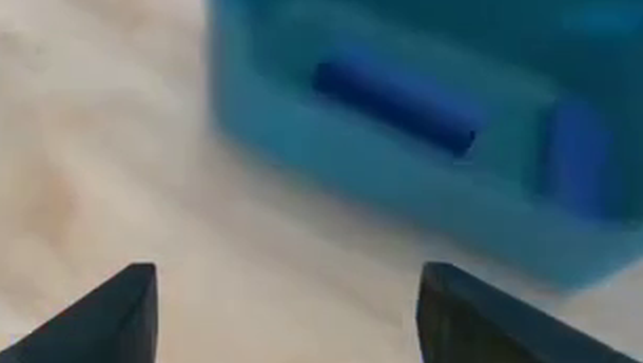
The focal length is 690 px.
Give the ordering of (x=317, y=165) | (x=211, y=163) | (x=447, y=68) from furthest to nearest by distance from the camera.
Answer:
(x=447, y=68)
(x=211, y=163)
(x=317, y=165)

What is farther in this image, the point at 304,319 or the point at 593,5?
the point at 593,5

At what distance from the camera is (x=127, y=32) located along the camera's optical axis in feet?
1.061

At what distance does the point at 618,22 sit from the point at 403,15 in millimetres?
95

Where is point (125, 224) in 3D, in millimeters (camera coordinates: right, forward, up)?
(-75, 257, -17)

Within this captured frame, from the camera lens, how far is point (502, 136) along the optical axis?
13.38 inches

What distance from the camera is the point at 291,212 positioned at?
0.930 feet

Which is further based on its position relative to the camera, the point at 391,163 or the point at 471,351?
the point at 391,163

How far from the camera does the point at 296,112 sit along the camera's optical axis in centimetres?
24.4

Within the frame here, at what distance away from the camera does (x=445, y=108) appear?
0.301m

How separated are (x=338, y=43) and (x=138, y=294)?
0.892 ft

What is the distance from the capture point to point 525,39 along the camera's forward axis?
1.126 feet

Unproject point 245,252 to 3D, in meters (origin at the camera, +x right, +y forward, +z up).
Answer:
(-0.030, 0.265, -0.027)

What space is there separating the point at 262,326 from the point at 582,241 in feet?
0.367

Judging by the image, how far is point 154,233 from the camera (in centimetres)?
25.8

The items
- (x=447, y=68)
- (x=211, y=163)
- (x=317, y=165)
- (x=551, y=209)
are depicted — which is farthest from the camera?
(x=447, y=68)

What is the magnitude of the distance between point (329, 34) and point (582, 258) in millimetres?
165

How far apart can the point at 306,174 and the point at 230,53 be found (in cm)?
5.9

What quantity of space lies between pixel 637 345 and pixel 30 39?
11.39 inches

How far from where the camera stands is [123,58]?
0.311 meters

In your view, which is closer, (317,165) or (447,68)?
(317,165)

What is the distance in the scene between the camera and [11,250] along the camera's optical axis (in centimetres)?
23.6

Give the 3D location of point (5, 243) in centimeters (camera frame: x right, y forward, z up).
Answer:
(-11.5, 23.8, -2.3)
